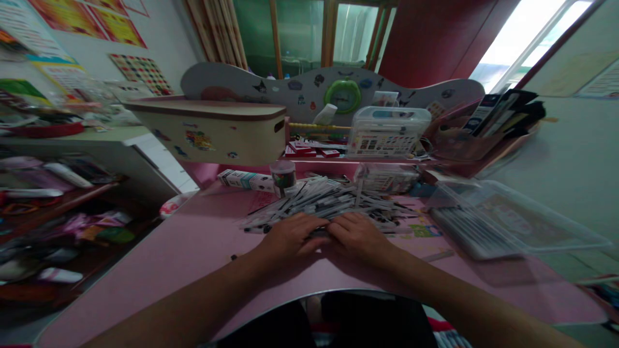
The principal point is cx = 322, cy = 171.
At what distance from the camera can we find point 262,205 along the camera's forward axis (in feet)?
1.309

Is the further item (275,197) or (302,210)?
(275,197)

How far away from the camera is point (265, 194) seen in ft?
1.439

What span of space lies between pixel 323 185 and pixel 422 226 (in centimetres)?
27.6

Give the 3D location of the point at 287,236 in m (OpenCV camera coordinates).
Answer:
(-0.052, 0.130, 0.226)

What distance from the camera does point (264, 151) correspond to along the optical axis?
0.975 feet

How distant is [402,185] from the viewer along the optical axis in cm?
44.9

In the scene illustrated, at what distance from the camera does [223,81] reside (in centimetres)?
34.1

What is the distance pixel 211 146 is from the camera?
10.57 inches

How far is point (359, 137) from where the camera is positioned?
333mm

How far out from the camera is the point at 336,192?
39.5 centimetres

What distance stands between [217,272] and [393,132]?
1.476ft

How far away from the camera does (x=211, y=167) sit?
0.460m

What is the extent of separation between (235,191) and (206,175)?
0.104 m

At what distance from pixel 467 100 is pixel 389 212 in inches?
16.56

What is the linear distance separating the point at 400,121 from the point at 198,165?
1.702 feet

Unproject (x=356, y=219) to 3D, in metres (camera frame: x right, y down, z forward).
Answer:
(0.062, 0.116, 0.275)

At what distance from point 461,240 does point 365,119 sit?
1.301 feet

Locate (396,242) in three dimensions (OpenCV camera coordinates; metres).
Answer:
(0.160, 0.204, 0.322)
